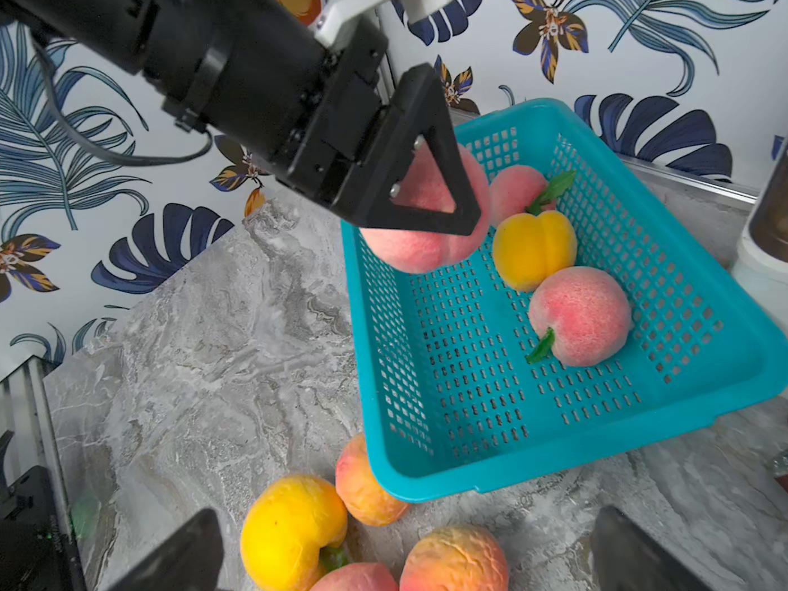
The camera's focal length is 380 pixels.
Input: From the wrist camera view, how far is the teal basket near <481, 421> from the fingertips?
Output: Looks like 0.257m.
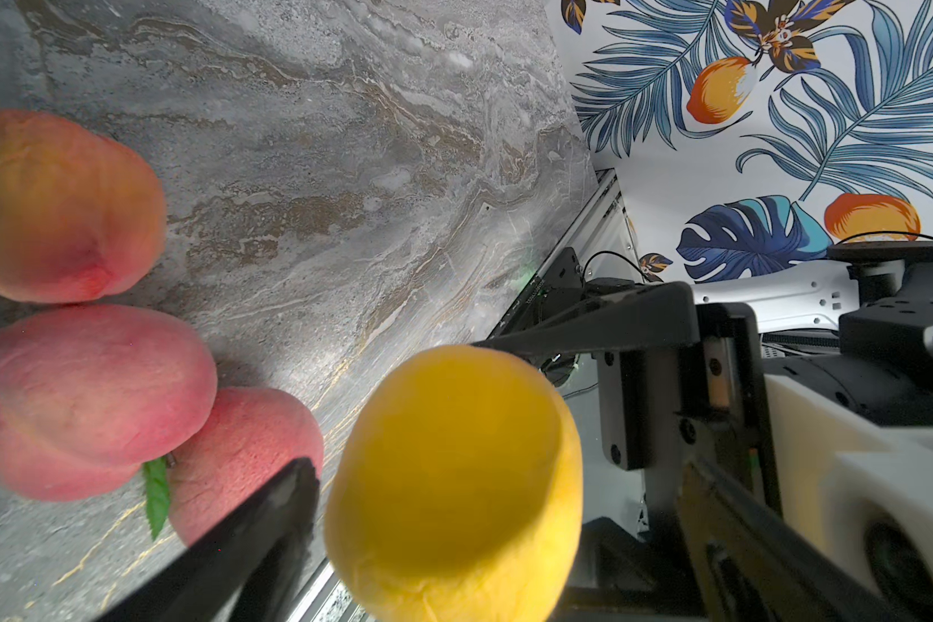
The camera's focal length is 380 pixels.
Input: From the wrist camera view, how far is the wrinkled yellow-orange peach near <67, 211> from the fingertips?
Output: Looks like 0.183m.
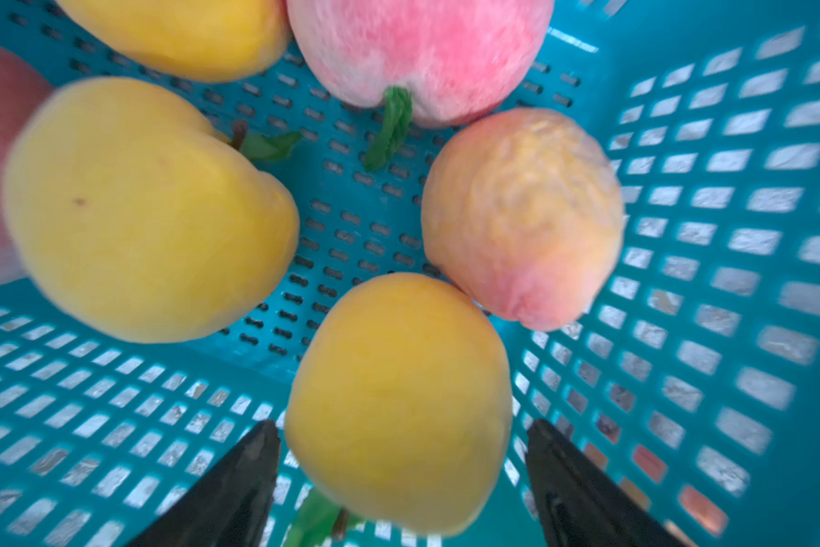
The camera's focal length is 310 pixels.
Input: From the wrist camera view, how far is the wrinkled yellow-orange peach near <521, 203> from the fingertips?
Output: Looks like 0.074m.
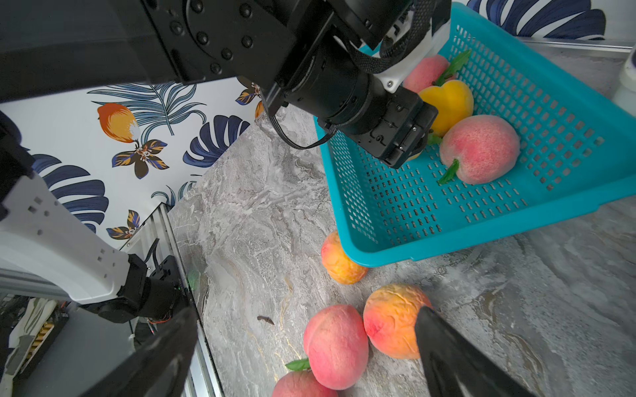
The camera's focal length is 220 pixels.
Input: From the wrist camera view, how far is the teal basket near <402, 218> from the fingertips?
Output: Looks like 0.274m.
